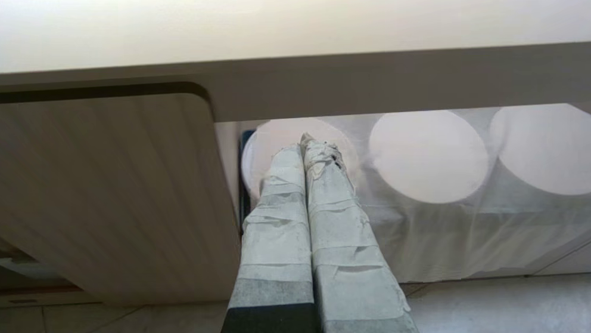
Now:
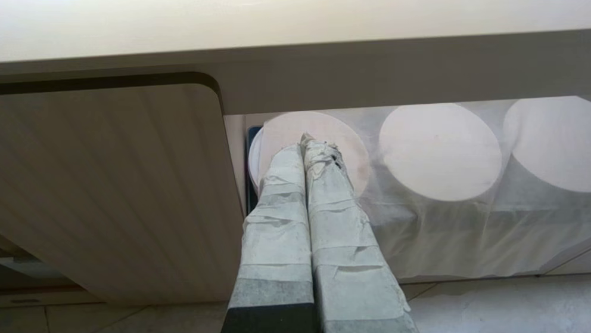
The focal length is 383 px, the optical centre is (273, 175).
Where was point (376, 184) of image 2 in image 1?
[366, 186]
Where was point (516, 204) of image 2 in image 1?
[502, 207]
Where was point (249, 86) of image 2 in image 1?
[238, 95]
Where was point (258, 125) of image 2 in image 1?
[252, 129]
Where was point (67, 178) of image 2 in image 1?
[64, 182]
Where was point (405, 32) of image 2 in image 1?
[385, 46]
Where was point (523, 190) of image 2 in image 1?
[509, 193]
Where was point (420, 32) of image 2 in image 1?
[399, 46]
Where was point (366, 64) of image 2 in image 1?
[348, 75]
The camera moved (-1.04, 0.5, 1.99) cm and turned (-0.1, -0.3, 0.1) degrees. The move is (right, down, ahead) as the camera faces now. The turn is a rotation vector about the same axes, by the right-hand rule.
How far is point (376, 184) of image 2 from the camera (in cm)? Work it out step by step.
Match in image 1: (366, 186)
Lens distortion: small
Without the rotation = (366, 186) rotated by (0.1, 0.3, -0.1) degrees = (368, 185)
Shift in x = 368 - 376 = -8 px, too small to triangulate
Depth by eye ~ 75.5 cm
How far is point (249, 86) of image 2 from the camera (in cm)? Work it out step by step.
Match in image 1: (238, 95)
Lens distortion: small
Without the rotation = (238, 95) rotated by (0.1, 0.3, -0.1) degrees = (240, 94)
Shift in x = 240 - 249 = -9 px, too small to triangulate
Depth by eye ~ 38.9 cm
